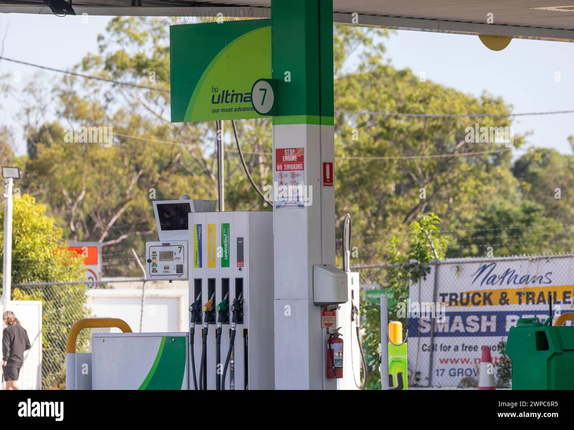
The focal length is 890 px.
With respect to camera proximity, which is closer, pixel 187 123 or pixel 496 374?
pixel 496 374

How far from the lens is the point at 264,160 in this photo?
3375cm

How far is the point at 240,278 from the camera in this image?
24.4ft

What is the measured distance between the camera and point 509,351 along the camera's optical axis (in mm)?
6639

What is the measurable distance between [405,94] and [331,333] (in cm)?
2630

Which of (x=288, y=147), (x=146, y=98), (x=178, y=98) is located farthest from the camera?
(x=146, y=98)

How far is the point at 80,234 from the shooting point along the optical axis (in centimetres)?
3917

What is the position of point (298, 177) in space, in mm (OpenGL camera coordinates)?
(96, 305, -7269)

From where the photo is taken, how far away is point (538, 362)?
252 inches

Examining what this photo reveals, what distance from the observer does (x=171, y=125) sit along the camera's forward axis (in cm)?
3660

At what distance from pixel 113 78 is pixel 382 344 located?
93.3ft

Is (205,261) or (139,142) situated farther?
(139,142)

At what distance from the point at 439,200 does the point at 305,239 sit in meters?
28.0

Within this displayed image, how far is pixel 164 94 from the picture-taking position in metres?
36.5

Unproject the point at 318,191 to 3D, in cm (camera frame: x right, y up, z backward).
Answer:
(26, 19, -729)

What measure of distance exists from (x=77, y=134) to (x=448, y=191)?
15882 millimetres

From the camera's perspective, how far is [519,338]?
6572 mm

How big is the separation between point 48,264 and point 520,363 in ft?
41.5

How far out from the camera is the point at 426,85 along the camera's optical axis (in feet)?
112

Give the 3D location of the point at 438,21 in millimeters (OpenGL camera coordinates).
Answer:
(1840, 2346, -10740)

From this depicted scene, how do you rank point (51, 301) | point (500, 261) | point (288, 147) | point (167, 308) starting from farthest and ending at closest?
point (167, 308) > point (51, 301) > point (500, 261) > point (288, 147)

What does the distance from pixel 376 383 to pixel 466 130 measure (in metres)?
17.7
